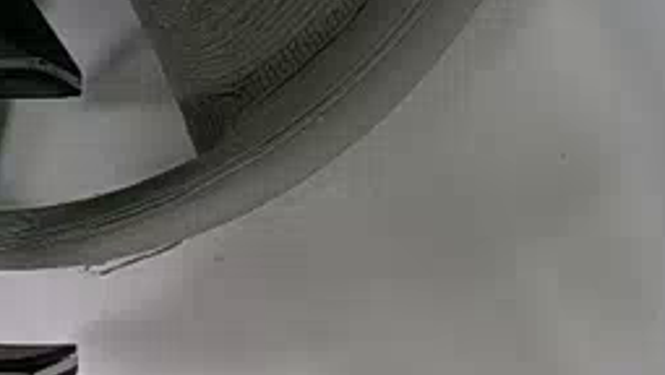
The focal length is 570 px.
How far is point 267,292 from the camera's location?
17.2cm

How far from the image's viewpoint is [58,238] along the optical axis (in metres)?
0.124

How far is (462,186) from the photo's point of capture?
0.168 metres

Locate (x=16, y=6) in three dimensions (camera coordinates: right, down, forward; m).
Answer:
(-0.072, -0.041, 0.128)

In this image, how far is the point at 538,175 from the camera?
6.56 inches

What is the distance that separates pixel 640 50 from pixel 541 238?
0.061 m

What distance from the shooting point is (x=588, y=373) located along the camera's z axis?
164mm

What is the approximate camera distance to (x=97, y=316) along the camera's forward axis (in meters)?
0.176

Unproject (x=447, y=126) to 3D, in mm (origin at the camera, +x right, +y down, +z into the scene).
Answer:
(34, -18, 170)

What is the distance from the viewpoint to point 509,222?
167 mm

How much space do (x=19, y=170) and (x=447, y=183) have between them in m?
0.135

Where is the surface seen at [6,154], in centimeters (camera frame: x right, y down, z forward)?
(-10.5, -1.0, 17.9)

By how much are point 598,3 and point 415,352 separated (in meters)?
0.115

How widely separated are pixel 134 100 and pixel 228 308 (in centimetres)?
7.1

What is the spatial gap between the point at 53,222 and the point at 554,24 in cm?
14.5

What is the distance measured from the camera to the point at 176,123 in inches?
6.85

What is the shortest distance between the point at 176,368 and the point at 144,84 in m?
0.090

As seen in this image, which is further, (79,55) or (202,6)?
(79,55)

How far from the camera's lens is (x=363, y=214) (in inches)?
6.72
